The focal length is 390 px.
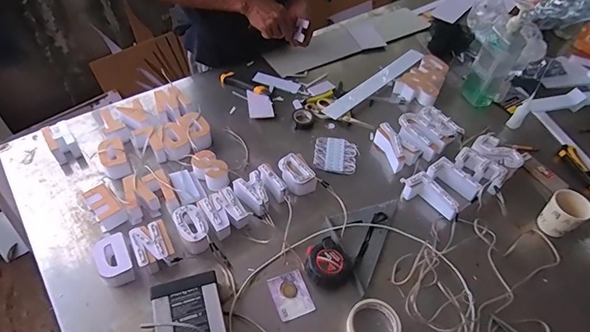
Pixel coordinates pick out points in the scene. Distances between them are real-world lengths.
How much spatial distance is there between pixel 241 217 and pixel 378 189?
1.050 feet

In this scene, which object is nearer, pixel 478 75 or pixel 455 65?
pixel 478 75

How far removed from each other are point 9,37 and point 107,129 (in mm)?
830

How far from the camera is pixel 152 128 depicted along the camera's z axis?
919 mm

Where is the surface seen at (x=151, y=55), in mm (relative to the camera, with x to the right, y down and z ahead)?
(-636, -489, 1738)

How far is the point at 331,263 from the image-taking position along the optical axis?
0.727m

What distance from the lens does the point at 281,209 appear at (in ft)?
2.699

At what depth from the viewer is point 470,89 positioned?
1.108m

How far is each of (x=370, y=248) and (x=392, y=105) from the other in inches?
18.67

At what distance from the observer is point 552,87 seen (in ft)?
3.795

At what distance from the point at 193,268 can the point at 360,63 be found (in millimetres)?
792

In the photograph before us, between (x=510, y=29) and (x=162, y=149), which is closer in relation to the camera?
(x=162, y=149)

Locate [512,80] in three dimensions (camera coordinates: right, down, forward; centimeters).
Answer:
(64.6, -25.4, 116.4)

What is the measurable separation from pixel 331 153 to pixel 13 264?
5.111 ft

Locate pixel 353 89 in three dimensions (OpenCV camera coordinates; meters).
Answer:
(0.165, -0.216, 1.108)

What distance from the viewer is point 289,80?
113.5 cm

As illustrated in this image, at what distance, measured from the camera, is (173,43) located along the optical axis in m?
1.765

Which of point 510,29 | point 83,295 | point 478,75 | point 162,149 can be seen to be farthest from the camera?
point 478,75

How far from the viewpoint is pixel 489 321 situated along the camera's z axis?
0.714 meters

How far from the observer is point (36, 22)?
1417mm

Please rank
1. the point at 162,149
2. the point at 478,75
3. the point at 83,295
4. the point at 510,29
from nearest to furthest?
the point at 83,295 < the point at 162,149 < the point at 510,29 < the point at 478,75

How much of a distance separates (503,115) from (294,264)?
768mm

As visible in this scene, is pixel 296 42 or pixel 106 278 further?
pixel 296 42
